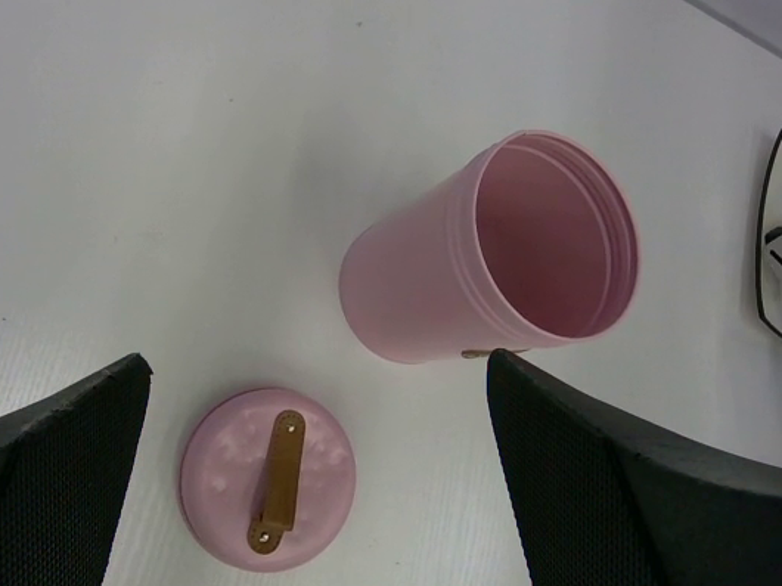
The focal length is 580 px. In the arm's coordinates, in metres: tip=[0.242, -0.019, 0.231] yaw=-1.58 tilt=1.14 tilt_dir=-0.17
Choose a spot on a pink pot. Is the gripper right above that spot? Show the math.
Pink pot: at (502, 253)
Spot straight below the gripper: (194, 399)
Error right in the picture ≈ 0.191 m
Error up in the picture ≈ 0.097 m
Picture right, in the arm's axes = (cos(yaw), sin(yaw)) = (cos(-1.58), sin(-1.58)) = (-0.009, -1.000)
Picture up, in the arm's axes = (-sin(yaw), cos(yaw)) = (1.000, -0.009)
Move = error right × picture right + error up × picture up = 0.191 × (-0.009, -1.000) + 0.097 × (1.000, -0.009) = (0.095, -0.192) m
New position = tip + move = (0.242, -0.019) + (0.095, -0.192) = (0.337, -0.211) m
Distance to move = √(0.095² + (-0.192)²) = 0.214 m
Lined up (within 0.02 m)? 0.214 ≥ 0.02, so no
